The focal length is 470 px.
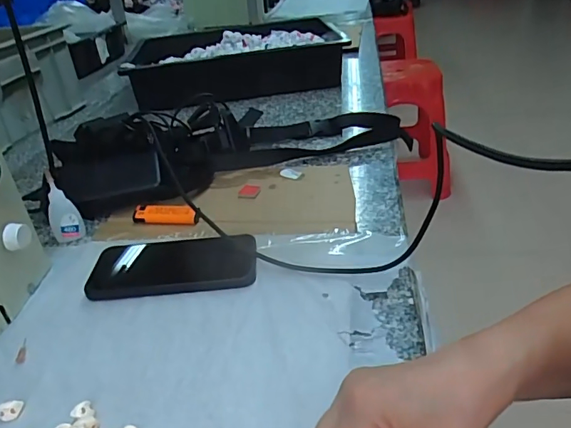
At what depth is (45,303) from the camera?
45.7cm

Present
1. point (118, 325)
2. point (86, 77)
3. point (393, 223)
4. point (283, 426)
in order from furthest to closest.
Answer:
point (86, 77)
point (393, 223)
point (118, 325)
point (283, 426)

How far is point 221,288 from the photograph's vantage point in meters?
0.445

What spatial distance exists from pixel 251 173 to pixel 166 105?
376 mm

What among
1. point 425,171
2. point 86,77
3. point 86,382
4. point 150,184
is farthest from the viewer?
point 425,171

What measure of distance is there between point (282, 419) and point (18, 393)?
209 mm

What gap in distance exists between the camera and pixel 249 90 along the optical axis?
0.964 m

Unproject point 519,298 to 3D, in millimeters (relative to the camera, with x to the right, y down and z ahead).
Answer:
(770, 279, 1591)

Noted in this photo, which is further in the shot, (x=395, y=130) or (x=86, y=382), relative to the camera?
(x=395, y=130)

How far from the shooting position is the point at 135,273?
0.460 m

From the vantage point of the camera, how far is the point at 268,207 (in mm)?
572

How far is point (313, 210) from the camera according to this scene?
561mm

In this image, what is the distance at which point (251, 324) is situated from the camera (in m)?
0.406

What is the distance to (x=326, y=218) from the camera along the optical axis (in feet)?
1.785

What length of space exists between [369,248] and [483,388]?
0.242 metres

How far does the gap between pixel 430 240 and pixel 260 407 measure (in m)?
1.548

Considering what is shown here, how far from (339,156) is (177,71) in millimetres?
389

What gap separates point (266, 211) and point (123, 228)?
0.176 meters

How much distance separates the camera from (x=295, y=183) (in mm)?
622

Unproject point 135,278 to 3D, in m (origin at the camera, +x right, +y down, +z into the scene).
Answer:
(-0.145, 0.062, 0.453)

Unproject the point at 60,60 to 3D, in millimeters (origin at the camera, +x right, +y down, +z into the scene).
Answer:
(-467, -318, 970)

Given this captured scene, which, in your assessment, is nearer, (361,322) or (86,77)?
(361,322)
